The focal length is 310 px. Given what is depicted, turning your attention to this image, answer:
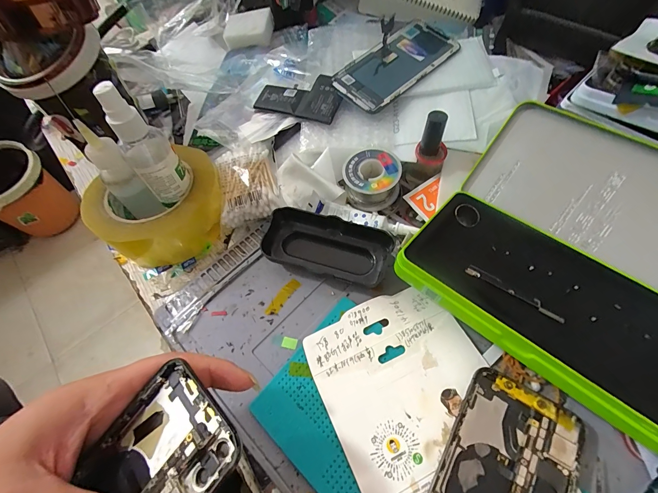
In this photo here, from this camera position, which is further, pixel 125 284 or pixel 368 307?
pixel 125 284

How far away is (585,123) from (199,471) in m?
0.367

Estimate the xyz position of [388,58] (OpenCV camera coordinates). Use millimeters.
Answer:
(66, -206, 343)

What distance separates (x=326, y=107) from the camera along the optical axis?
32.4cm

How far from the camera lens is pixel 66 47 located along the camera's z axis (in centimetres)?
27.9

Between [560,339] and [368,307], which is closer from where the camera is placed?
[560,339]

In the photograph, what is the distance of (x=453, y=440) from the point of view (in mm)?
200

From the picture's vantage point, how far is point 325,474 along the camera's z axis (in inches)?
7.89

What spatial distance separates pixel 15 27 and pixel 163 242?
0.202m

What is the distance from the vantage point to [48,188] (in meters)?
1.112

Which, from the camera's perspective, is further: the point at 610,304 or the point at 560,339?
the point at 610,304

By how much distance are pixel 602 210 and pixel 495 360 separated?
15.0 cm

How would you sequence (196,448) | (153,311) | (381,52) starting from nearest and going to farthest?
(196,448), (153,311), (381,52)

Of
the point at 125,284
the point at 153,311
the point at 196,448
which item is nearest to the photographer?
the point at 196,448

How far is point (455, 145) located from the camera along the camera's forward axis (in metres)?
0.300

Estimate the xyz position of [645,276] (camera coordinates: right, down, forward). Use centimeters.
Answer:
(23.8, 2.3, 23.5)

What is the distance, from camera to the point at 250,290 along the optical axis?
0.275 metres

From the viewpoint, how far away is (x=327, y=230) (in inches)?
11.24

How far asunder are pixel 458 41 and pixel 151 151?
1.107ft

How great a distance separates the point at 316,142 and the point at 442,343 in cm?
22.0

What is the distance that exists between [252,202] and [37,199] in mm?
1255

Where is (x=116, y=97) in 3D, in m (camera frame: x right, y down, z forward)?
(-0.145, -0.101, 0.213)

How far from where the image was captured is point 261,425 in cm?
21.9
